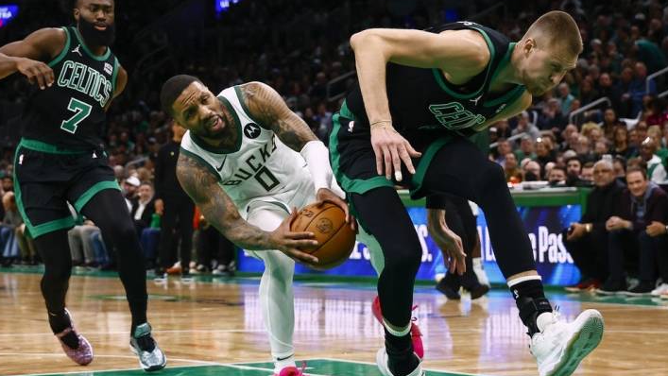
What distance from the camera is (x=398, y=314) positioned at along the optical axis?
464cm

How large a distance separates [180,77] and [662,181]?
26.2ft

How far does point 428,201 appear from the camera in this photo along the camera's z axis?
5.18 m

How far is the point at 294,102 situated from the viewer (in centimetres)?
2307

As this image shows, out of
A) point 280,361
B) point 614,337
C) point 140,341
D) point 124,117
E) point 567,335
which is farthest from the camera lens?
point 124,117

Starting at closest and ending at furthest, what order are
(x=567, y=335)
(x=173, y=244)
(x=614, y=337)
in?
1. (x=567, y=335)
2. (x=614, y=337)
3. (x=173, y=244)

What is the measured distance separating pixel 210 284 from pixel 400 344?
9.31 m

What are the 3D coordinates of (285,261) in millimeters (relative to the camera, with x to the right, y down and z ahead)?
(-216, 328, 5139)

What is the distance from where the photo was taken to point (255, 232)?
16.0 feet

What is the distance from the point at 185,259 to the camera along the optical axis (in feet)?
47.8

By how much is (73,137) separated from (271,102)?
5.25 feet

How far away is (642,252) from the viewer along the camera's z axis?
11253 mm

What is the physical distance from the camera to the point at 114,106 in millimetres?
29734

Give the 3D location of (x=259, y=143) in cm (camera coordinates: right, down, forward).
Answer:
(-35, -21, 537)

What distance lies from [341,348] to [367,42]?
319cm

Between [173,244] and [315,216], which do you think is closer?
[315,216]

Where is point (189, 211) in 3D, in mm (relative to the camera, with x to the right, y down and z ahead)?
(-1803, 289, 14327)

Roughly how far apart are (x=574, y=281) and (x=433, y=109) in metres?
7.92

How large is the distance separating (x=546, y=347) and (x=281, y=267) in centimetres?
144

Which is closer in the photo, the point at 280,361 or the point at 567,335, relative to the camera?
the point at 567,335

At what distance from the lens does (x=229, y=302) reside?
1087 centimetres

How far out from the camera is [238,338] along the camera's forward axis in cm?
765

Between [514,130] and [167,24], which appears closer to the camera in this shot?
[514,130]
